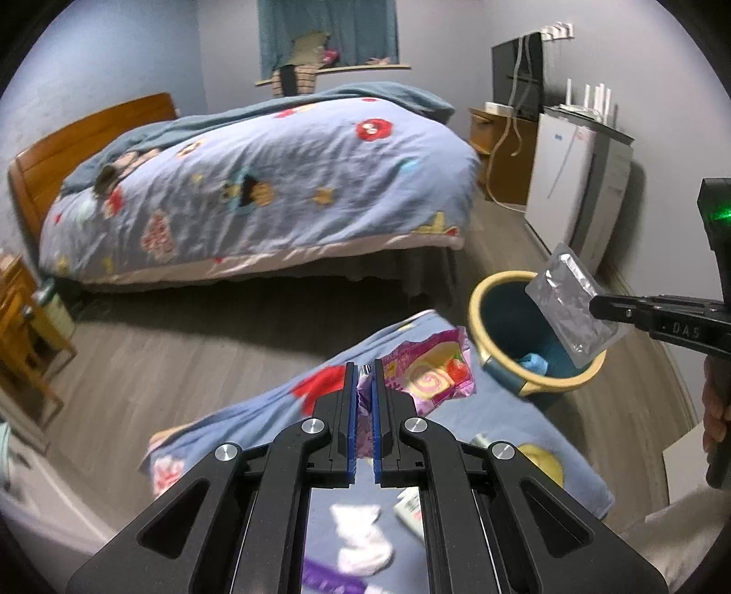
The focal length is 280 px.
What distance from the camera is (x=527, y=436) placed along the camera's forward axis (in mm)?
291

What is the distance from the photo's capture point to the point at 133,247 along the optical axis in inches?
25.96

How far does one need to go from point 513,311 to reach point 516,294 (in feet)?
0.14

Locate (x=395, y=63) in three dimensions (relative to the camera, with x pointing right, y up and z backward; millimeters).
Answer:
(309, 2439, -2103)

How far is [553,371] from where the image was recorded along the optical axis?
50.8cm

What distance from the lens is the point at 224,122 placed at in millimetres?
708

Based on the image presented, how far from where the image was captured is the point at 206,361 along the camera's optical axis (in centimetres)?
70.3

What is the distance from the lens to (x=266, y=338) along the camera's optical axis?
75.6cm

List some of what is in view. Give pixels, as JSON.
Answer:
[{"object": "packet", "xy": [569, 303]}, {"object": "pink snack wrapper", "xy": [430, 373]}, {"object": "purple strip", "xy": [327, 578]}]

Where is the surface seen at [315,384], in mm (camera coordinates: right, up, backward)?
(-68, -112, -364)

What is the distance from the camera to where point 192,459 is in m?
0.27

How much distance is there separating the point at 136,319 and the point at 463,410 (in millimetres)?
1154

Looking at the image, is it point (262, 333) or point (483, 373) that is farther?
point (262, 333)

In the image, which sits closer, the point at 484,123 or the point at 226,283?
the point at 226,283

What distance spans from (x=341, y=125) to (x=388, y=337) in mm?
443

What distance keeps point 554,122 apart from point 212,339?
1410mm

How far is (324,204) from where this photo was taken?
0.54 m
